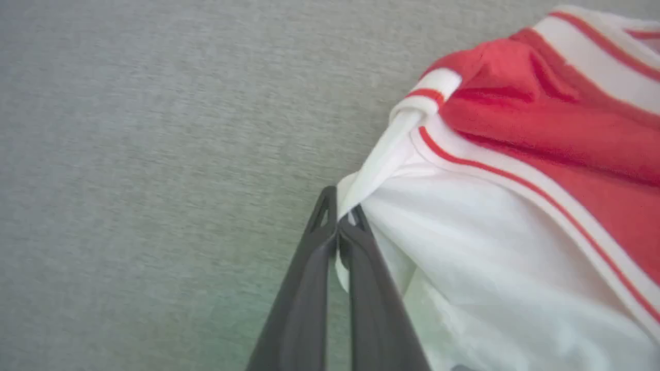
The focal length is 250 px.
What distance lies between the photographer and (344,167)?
115 millimetres

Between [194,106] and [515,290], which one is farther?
[194,106]

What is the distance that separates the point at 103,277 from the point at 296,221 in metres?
0.093

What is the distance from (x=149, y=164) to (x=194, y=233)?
0.043m

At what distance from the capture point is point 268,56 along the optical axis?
0.131 m

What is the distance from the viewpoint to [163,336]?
0.106m

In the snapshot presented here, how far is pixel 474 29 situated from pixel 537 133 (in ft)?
0.209

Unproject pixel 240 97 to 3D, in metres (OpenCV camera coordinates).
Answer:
(-0.045, -0.040, 0.126)

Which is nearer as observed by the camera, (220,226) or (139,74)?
(220,226)

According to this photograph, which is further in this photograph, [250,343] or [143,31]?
[143,31]

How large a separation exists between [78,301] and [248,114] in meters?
0.117

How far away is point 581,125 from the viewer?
0.396 ft

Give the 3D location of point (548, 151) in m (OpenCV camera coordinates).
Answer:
(0.112, -0.013, 0.125)

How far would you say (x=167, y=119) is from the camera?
0.415 feet

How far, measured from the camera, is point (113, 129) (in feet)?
0.417

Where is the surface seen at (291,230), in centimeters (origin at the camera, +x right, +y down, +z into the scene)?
(-1.7, 2.4, 11.1)

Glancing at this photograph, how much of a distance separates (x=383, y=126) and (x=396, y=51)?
4.3cm

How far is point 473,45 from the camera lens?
12.8cm

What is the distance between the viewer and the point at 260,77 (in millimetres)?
129

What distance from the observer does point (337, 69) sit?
127mm

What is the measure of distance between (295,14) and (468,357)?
0.186 m
